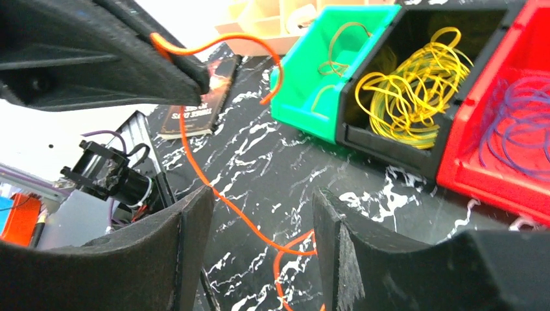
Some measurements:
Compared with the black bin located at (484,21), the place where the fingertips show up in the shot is lower.
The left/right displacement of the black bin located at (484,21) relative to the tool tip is 9 inches right.
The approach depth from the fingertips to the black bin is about 8 inches.
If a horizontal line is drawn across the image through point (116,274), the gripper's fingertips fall above it.
